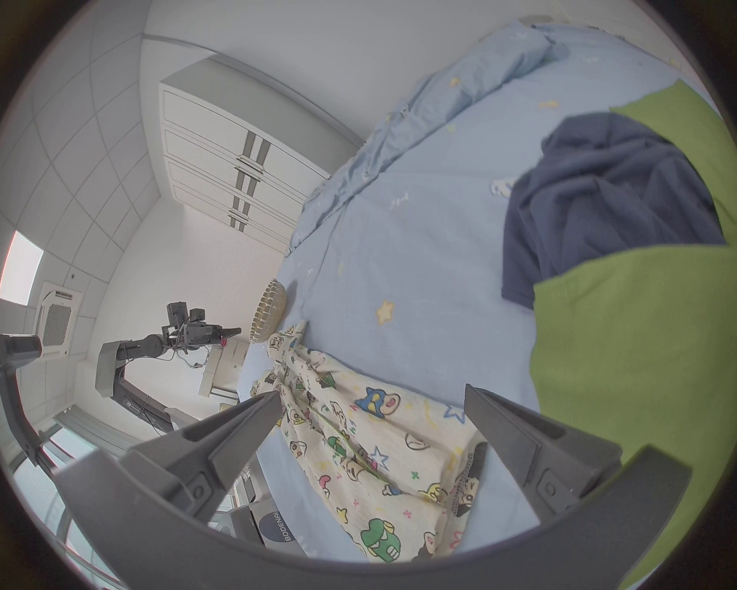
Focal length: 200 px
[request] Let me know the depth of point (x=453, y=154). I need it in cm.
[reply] Somewhere near 29.7 centimetres.
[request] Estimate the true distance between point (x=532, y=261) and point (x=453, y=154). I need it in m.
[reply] Best guess: 0.281 metres.
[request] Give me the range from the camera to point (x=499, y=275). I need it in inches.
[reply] I'd estimate 6.6 inches.
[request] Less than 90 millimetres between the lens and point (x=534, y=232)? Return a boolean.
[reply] False
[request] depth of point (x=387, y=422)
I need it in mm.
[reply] Around 174 millimetres.
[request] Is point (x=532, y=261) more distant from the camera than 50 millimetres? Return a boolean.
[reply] True
